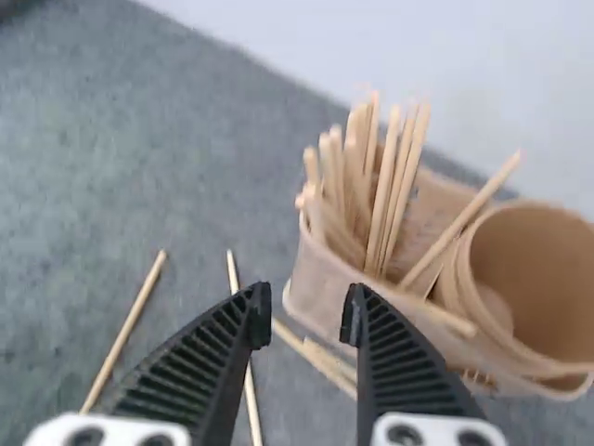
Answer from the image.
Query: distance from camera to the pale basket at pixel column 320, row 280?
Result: 23.9 centimetres
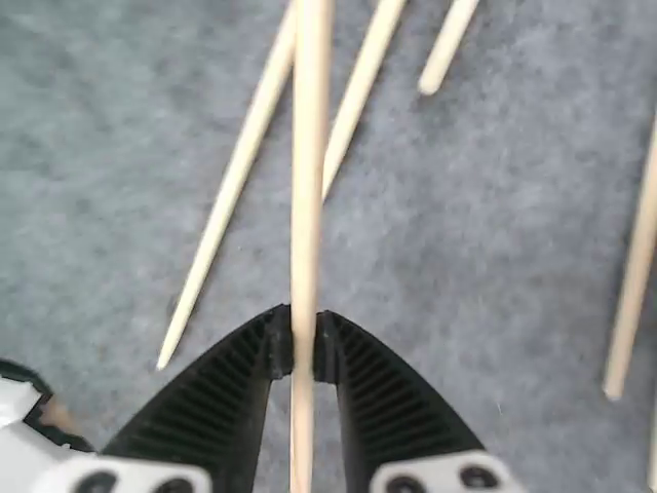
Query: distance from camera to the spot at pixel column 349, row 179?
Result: 14.7 centimetres
